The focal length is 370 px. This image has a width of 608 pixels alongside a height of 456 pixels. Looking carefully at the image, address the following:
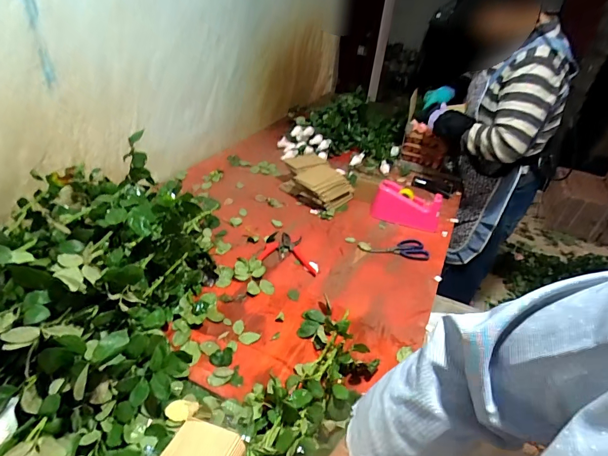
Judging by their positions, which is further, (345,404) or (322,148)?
(322,148)

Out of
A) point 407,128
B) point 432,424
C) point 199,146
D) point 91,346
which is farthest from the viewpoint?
point 407,128

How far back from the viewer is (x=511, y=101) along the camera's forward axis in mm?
1149

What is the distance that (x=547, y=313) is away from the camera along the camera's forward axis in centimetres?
28.6

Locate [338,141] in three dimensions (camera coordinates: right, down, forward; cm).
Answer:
(15.3, -38.6, 164.9)

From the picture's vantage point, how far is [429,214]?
114.3 cm

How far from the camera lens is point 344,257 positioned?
996 mm

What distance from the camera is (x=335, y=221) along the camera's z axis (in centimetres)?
114.0

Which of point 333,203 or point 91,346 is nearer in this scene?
point 91,346

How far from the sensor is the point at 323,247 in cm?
101.5

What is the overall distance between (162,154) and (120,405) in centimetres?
92.3

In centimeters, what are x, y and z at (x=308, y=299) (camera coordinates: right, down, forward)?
(1.0, 16.5, 85.4)

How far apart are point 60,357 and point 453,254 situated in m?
1.437

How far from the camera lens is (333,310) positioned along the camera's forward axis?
2.694 ft

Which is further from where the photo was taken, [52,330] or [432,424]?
[52,330]

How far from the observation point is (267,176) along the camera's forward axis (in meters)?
1.371

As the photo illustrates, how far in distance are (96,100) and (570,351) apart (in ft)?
3.574

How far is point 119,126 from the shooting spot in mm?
1048

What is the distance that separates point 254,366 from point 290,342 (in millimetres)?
92

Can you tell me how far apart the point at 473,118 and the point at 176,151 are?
1068 mm

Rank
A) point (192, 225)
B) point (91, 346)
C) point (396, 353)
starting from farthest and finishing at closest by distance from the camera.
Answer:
point (192, 225) > point (396, 353) > point (91, 346)

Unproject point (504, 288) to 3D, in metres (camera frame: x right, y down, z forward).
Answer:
(1.235, 0.373, 2.276)

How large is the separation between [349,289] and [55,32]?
2.858 feet
